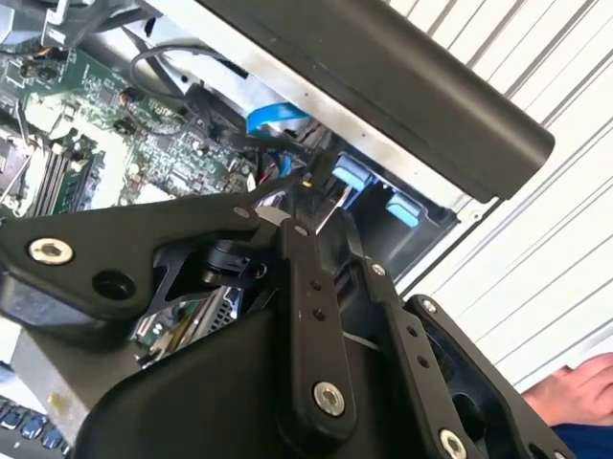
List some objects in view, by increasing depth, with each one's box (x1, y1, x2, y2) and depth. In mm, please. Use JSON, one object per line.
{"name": "blue cable", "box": [246, 102, 308, 178], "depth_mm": 165}
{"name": "blue plastic latch", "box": [332, 156, 370, 191], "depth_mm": 174}
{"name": "blue plastic latch", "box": [386, 194, 420, 229], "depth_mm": 178}
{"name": "green circuit board", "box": [0, 50, 255, 213], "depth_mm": 320}

